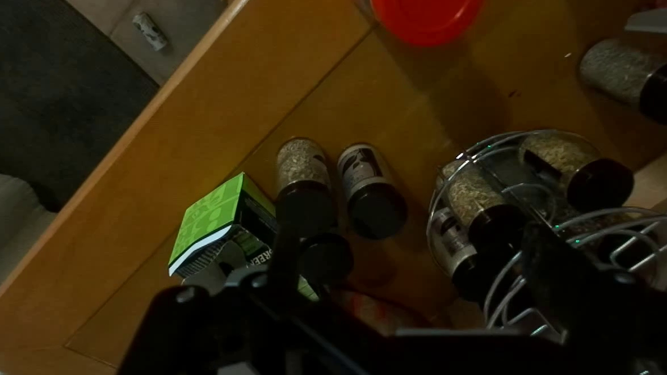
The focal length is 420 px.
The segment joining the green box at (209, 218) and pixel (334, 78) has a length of 15 cm.
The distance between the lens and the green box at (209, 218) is 33 cm.
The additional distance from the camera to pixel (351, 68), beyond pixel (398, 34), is 14 cm.
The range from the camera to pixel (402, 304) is 48 cm.
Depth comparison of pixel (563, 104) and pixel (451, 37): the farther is pixel (563, 104).
